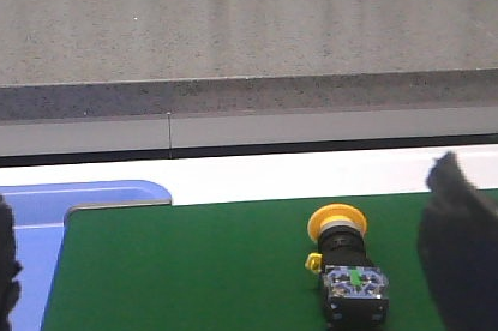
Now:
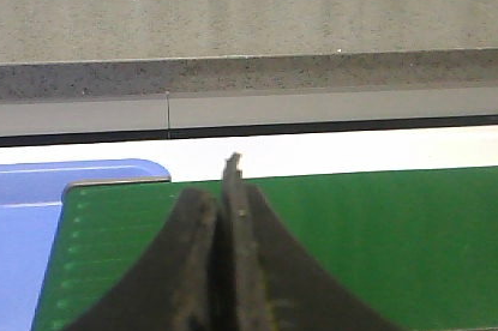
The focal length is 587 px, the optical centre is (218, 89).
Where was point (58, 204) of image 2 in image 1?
[59, 226]
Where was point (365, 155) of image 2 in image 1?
[365, 175]
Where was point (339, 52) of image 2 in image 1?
[338, 72]
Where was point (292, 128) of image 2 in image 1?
[292, 148]
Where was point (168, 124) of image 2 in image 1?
[170, 143]
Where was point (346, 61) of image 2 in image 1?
[346, 82]
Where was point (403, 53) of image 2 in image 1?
[403, 73]
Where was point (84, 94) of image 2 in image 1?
[86, 114]
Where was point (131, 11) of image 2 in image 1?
[132, 30]
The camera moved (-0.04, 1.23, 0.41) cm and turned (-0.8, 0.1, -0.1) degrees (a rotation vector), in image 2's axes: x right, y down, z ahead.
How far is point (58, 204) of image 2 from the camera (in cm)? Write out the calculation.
Match in image 1: (59, 226)
Lens distortion: small
Corrected for the turn = (59, 226) rotated by (0.8, -0.1, 0.1) degrees = (58, 217)
Disparity in y = 217 − 204 = 13 px
Pixels from centre = 217 − 89 = 128 px
Depth = (focal length × move down − pixels from centre × move ahead) / disparity = (587 × 1.23 − 128 × 0.41) / 13 = (722.01 − 52.48) / 13 = 669.53 / 13 = 51.5 cm
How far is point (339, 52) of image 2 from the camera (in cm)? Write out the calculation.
Match in image 1: (338, 72)
Lens distortion: small
Corrected for the turn = (338, 72) rotated by (0.8, -0.1, 0.1) degrees = (337, 64)
Disparity in y = 64 − 52 = 12 px
Pixels from centre = 64 − 89 = -25 px
Depth = (focal length × move down − pixels from centre × move ahead) / disparity = (587 × 1.23 − (-25) × 0.41) / 12 = (722.01 − (-10.25)) / 12 = 732.26 / 12 = 61.0 cm
